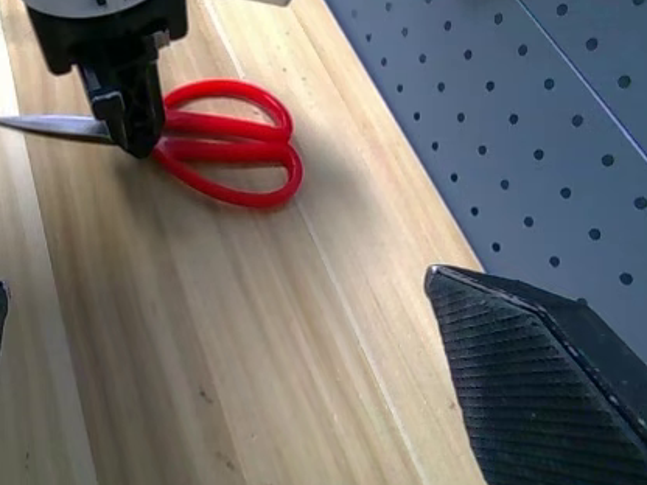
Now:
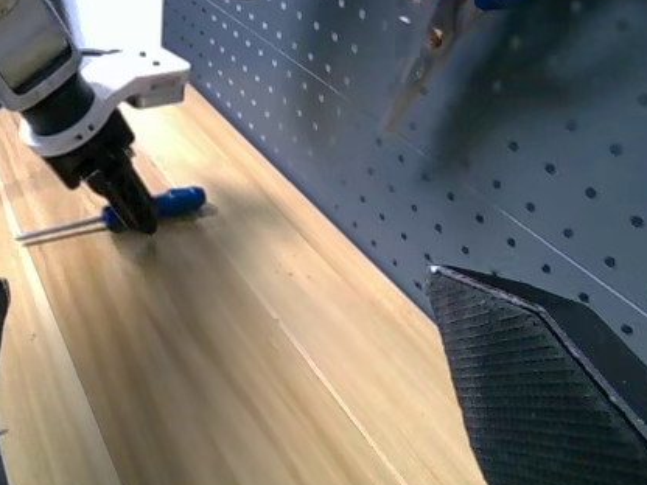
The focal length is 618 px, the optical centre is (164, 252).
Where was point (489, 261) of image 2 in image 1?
[510, 102]
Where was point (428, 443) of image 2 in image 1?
[384, 274]
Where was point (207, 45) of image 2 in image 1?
out of view
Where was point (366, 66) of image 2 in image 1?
out of view
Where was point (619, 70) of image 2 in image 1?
out of view
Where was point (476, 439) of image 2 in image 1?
on the gripper
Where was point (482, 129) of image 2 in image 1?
out of view
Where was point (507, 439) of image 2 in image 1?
on the gripper
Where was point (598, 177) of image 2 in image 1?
out of view
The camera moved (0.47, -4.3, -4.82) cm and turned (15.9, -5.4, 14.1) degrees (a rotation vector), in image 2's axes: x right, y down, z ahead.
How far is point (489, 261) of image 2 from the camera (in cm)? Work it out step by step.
In image 1: (510, 102)
Lens distortion: small
Without the rotation = (510, 102) rotated by (-15.9, 5.4, -14.1) degrees = (544, 184)
Disparity in y = 184 − 261 = -77 px
Pixels from centre = 184 − 252 = -68 px
Depth = (focal length × move down − pixels from centre × move ahead) / disparity = (618 × (-4.3) − (-68) × (-4.82)) / (-77) = (-2657.4 − 327.76) / (-77) = -2985.16 / (-77) = 38.8 cm
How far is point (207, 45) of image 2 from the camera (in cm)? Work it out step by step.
In image 1: out of view, so can't triangulate
Depth ≈ 65.8 cm
